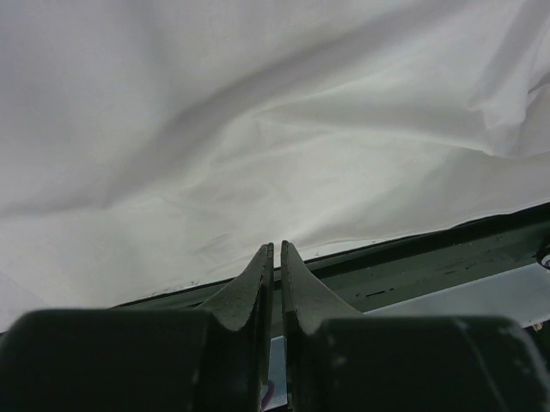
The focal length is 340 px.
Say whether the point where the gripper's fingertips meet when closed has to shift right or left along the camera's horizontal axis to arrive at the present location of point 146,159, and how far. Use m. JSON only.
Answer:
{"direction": "left", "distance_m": 0.066}

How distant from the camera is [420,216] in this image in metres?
0.290

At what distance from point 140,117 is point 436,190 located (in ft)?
0.726

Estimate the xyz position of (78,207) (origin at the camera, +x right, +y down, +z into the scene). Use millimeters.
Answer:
(-109, 0, 180)

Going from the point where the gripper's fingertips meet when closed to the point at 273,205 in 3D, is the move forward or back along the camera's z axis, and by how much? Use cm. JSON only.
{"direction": "forward", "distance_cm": 7.5}

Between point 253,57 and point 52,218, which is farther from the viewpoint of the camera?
point 52,218

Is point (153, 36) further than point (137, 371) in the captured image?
Yes

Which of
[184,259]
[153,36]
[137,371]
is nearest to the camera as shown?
[137,371]

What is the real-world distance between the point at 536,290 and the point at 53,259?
0.712 metres

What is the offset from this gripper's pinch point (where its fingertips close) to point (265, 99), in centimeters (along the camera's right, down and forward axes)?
(-0.5, -7.1, 1.3)

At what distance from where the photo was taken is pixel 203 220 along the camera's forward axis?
216 millimetres

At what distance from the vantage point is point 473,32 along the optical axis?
16.5cm

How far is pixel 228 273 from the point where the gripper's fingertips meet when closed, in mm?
135

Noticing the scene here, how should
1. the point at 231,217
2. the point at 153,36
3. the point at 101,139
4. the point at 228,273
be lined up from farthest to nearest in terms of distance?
the point at 228,273, the point at 231,217, the point at 101,139, the point at 153,36

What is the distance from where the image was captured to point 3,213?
170 mm

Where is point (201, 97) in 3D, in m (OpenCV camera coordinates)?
(-0.036, -0.050, 0.153)

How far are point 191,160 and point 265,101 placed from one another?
0.050 metres

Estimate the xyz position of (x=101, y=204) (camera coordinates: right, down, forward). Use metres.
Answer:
(-0.098, -0.002, 0.184)

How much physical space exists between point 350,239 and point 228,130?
0.159m

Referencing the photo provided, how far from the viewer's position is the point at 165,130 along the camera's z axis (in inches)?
6.29

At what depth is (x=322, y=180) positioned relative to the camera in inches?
8.61

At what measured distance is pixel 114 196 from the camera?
181mm

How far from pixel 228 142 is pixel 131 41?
64 millimetres

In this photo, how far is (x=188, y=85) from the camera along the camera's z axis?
14.7 cm

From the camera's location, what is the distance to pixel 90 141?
15.3 cm

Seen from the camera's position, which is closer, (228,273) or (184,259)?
(184,259)

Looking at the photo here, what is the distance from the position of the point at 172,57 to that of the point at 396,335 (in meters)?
0.138
